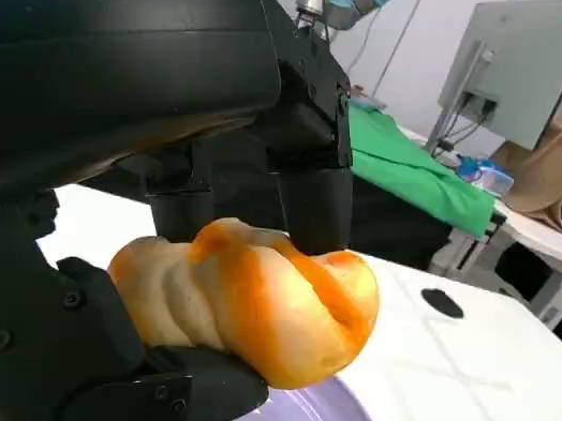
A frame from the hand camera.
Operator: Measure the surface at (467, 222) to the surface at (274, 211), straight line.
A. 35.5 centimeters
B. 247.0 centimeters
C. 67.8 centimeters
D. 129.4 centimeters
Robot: A
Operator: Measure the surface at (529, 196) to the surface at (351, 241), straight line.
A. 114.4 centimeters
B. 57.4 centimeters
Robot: B
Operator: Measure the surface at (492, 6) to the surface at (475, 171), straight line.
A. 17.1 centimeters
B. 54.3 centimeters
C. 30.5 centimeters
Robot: B
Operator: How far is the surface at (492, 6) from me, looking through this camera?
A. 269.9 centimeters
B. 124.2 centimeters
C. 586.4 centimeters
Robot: B
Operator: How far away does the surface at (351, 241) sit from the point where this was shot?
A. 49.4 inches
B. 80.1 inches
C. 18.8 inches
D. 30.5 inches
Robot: D
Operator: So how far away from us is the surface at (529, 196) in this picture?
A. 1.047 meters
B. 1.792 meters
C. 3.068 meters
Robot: A
